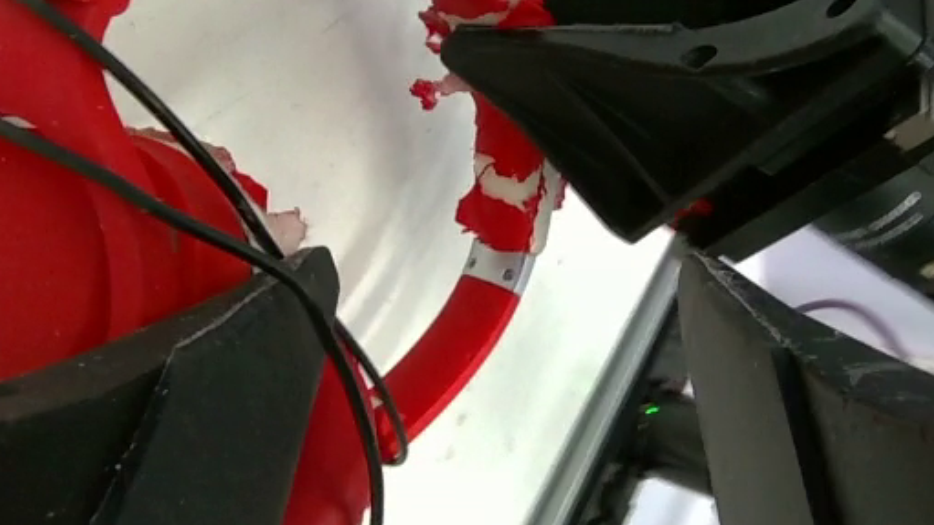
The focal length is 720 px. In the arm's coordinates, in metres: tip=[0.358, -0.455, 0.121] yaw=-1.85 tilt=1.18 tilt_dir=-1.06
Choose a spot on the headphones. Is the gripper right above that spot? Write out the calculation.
Headphones: at (68, 216)
Spot straight below the gripper: (210, 217)
Error right in the picture: about -0.060 m
Error up in the picture: about 0.016 m
Picture right, in the arm's axes = (cos(yaw), sin(yaw)) = (cos(-1.85), sin(-1.85)) = (-0.276, -0.961)
Picture up, in the arm's axes = (-sin(yaw), cos(yaw)) = (0.961, -0.276)
Move = error right * picture right + error up * picture up = -0.060 * (-0.276, -0.961) + 0.016 * (0.961, -0.276) = (0.032, 0.053) m
Goal = tip + move = (0.358, -0.455) + (0.032, 0.053) = (0.390, -0.402) m
Length of the move = sqrt(0.032^2 + 0.053^2) = 0.062 m
Lined up (within 0.02 m)? 0.062 >= 0.02, so no
